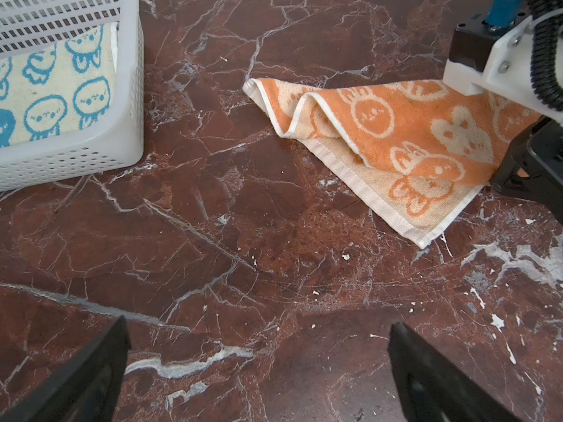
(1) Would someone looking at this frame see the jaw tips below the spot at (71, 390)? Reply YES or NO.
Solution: NO.
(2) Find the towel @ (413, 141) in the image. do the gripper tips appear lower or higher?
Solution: In the image, the gripper tips appear lower than the towel @ (413, 141).
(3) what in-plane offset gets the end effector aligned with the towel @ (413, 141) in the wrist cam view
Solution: In the plane at right angles to the fingers, the tool must move to align with the towel @ (413, 141) by 164 mm right and 3 mm up.
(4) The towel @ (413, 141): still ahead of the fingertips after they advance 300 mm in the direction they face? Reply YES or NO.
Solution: NO
